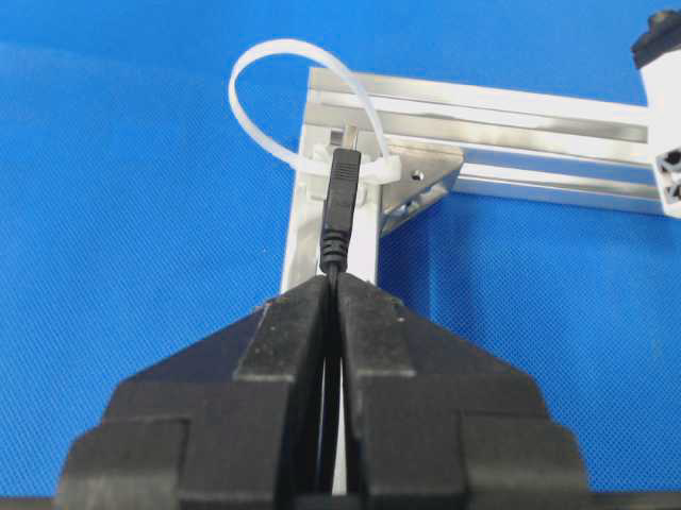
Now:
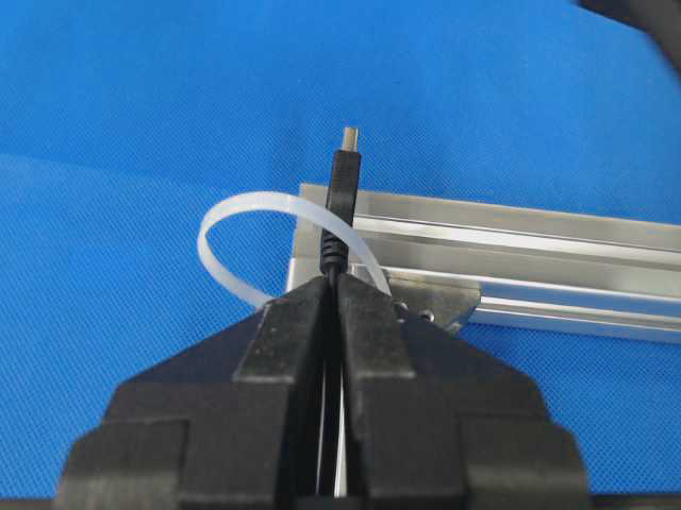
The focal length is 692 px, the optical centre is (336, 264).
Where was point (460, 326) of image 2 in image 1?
[444, 192]
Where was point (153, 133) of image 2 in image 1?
[180, 35]
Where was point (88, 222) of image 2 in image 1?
[126, 107]
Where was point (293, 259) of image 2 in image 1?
[304, 125]
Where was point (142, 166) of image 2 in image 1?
[171, 62]
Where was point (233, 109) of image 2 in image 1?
[250, 16]
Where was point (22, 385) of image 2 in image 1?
[75, 234]
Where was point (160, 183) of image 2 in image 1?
[187, 76]
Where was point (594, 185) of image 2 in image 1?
[569, 84]
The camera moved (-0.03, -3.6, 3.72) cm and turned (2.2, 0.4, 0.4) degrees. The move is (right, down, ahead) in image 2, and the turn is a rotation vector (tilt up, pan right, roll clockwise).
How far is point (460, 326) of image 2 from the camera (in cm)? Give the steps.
In image 1: (444, 192)
Lens distortion: small
With the camera's turn undone = (444, 192) rotated by (-2.2, -0.4, -0.4) degrees = (438, 218)
Disparity in y = 218 - 326 = -108 px
Pixels from centre = 218 - 264 = -46 px
Depth = (focal length × move down - pixels from centre × move ahead) / disparity = (692 × (-3.6) - (-46) × 3.72) / (-108) = (-2491.2 - (-171.12)) / (-108) = -2320.08 / (-108) = 21.5 cm
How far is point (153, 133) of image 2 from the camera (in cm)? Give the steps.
In image 1: (180, 35)
Lens distortion: small
With the camera's turn undone = (180, 35) rotated by (-2.2, -0.4, -0.4) degrees = (175, 65)
Disparity in y = 65 - 133 = -68 px
Pixels from centre = 65 - 264 = -199 px
Depth = (focal length × move down - pixels from centre × move ahead) / disparity = (692 × (-3.6) - (-199) × 3.72) / (-68) = (-2491.2 - (-740.28)) / (-68) = -1750.92 / (-68) = 25.7 cm
